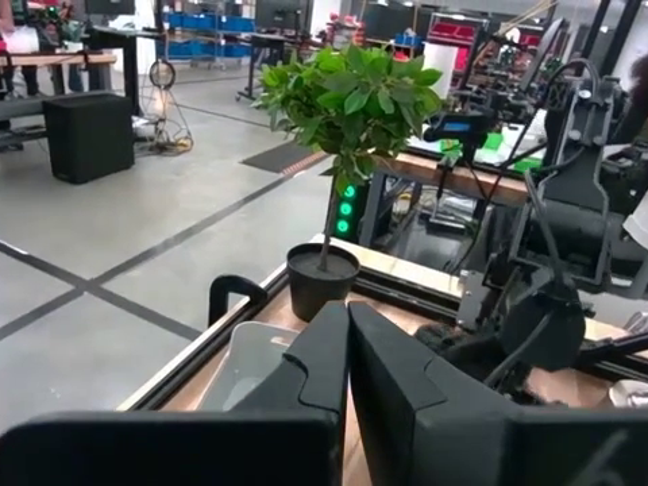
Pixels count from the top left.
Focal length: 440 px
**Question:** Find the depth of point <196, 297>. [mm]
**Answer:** 2276 mm, roughly.

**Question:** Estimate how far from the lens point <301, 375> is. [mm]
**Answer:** 66 mm from the camera.

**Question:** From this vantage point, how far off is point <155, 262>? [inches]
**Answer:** Around 99.4 in.

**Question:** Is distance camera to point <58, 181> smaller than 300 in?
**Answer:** Yes.

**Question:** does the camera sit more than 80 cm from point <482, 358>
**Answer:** No.

